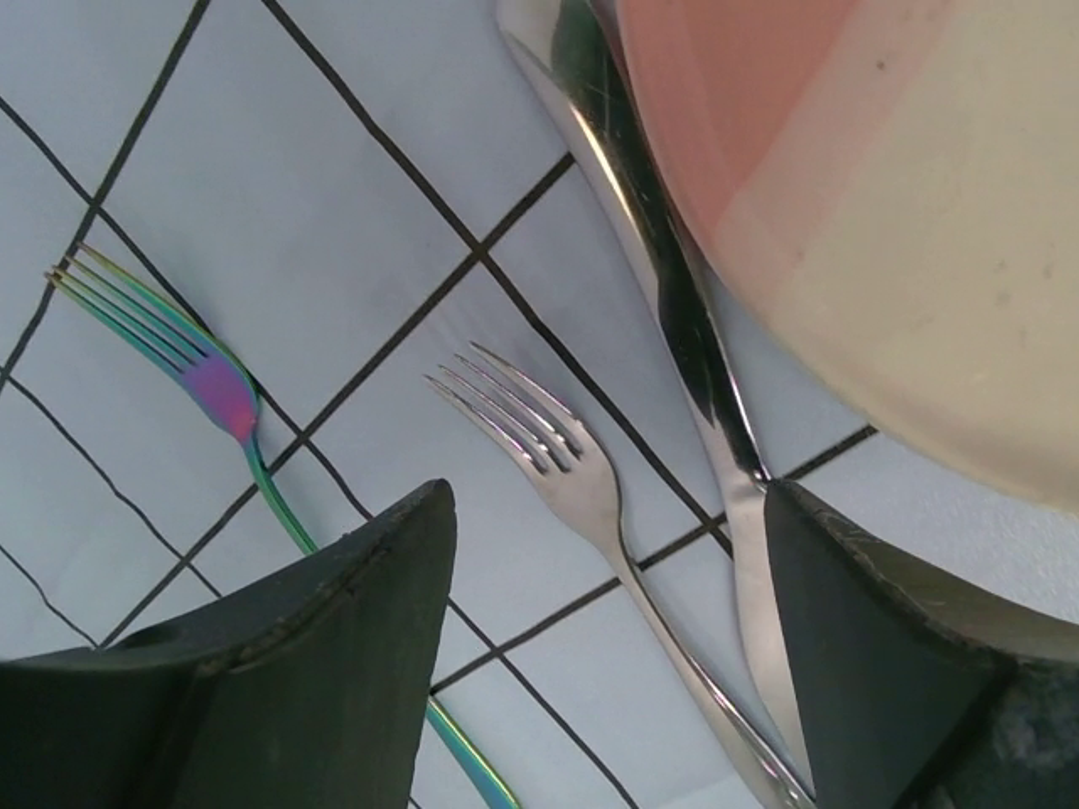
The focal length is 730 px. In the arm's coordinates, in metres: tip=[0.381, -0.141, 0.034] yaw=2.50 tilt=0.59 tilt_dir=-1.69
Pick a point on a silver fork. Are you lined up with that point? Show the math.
Silver fork: pixel (511, 408)
Going straight down, the gripper lands at: (641, 449)
Gap right in the picture ≈ -0.033 m
Gap up in the picture ≈ 0.007 m
Picture right, in the arm's axes = (cos(yaw), sin(yaw)) = (cos(2.50), sin(2.50)) = (-0.801, 0.598)
Picture up, in the arm's axes = (-sin(yaw), cos(yaw)) = (-0.598, -0.801)
Move = gap right × picture right + gap up × picture up = -0.033 × (-0.801, 0.598) + 0.007 × (-0.598, -0.801) = (0.022, -0.025) m
Target = tip + move = (0.381, -0.141) + (0.022, -0.025) = (0.403, -0.166) m
Length of the move = √(0.022² + (-0.025)²) = 0.033 m
Lined up (within 0.02 m)? 0.033 ≥ 0.02, so no
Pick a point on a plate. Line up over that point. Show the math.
Plate: pixel (998, 189)
Going straight down, the gripper lands at: (641, 449)
Gap right in the picture ≈ 0.065 m
Gap up in the picture ≈ 0.060 m
Picture right, in the arm's axes = (cos(yaw), sin(yaw)) = (cos(2.50), sin(2.50)) = (-0.801, 0.598)
Picture up, in the arm's axes = (-sin(yaw), cos(yaw)) = (-0.598, -0.801)
Move = gap right × picture right + gap up × picture up = 0.065 × (-0.801, 0.598) + 0.060 × (-0.598, -0.801) = (-0.088, -0.009) m
Target = tip + move = (0.381, -0.141) + (-0.088, -0.009) = (0.293, -0.150) m
Length of the move = √((-0.088)² + (-0.009)²) = 0.088 m
Lined up to begin with (within 0.02 m)? 0.088 ≥ 0.02, so no
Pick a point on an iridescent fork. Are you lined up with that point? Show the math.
Iridescent fork: pixel (144, 319)
Going straight down, the gripper lands at: (641, 449)
Gap right in the picture ≈ -0.136 m
Gap up in the picture ≈ 0.023 m
Picture right, in the arm's axes = (cos(yaw), sin(yaw)) = (cos(2.50), sin(2.50)) = (-0.801, 0.598)
Picture up, in the arm's axes = (-sin(yaw), cos(yaw)) = (-0.598, -0.801)
Move = gap right × picture right + gap up × picture up = -0.136 × (-0.801, 0.598) + 0.023 × (-0.598, -0.801) = (0.095, -0.100) m
Target = tip + move = (0.381, -0.141) + (0.095, -0.100) = (0.476, -0.241) m
Length of the move = √(0.095² + (-0.100)²) = 0.138 m
Lined up (within 0.02 m)? 0.138 ≥ 0.02, so no
